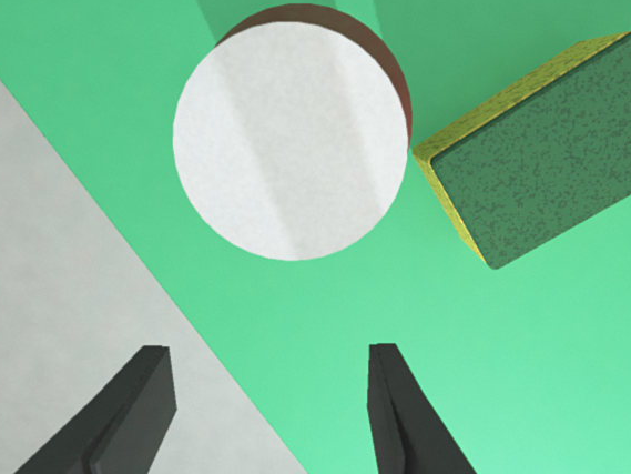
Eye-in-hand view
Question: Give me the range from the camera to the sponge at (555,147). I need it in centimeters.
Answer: 15.1 cm

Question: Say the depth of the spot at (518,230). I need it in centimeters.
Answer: 16.2 cm

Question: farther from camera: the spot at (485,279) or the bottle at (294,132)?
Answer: the spot at (485,279)

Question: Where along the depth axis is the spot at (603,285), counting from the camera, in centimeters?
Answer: 21.4 cm

